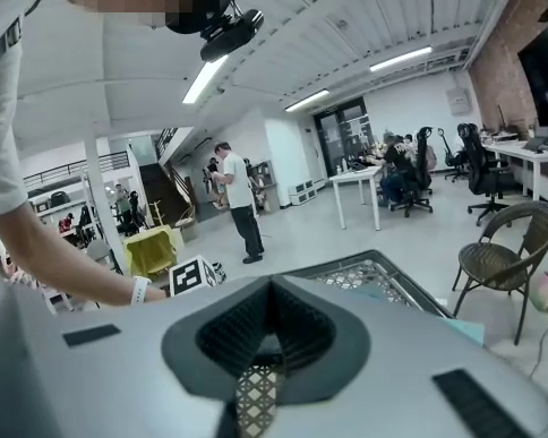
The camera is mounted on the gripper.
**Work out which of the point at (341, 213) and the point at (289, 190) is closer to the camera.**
The point at (341, 213).

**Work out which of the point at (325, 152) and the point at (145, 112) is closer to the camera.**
The point at (145, 112).

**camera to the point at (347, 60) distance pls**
About 2.39 m.

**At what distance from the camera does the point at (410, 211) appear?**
About 2.28 m.

